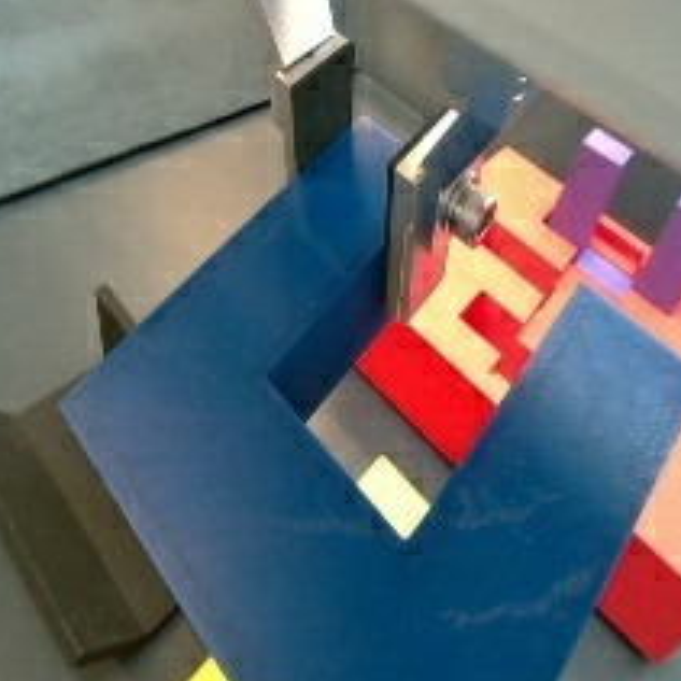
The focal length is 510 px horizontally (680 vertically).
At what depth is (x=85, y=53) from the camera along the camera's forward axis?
1.319ft

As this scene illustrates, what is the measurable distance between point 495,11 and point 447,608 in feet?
0.262

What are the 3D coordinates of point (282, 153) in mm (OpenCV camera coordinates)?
(-55, -133, 478)

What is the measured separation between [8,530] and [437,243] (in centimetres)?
19.2

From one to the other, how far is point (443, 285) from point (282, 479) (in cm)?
23.2

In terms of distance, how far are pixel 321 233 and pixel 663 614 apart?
234 mm

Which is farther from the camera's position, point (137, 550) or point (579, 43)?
point (137, 550)

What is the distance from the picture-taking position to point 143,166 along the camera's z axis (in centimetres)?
42.3

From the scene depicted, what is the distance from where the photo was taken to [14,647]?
213 millimetres

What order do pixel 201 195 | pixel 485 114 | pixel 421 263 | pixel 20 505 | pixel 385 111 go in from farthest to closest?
1. pixel 385 111
2. pixel 201 195
3. pixel 20 505
4. pixel 421 263
5. pixel 485 114

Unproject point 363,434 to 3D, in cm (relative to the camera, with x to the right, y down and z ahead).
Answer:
(1.4, 4.4, 31.5)

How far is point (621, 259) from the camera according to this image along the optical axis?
40.9 cm

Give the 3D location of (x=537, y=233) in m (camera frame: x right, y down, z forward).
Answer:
(0.151, -0.061, 0.386)

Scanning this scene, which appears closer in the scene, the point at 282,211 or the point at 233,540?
the point at 233,540

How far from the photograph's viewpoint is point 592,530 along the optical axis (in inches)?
4.12

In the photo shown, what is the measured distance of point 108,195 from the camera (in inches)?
15.42

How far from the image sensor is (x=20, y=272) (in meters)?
0.330

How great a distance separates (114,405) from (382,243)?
3.03 inches

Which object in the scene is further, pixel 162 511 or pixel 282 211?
pixel 282 211

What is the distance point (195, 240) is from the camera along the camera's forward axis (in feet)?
1.262

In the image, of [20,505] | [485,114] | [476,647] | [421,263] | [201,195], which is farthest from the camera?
[201,195]

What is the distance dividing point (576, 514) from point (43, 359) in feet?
0.974

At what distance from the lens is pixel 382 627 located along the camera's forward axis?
9.8 centimetres
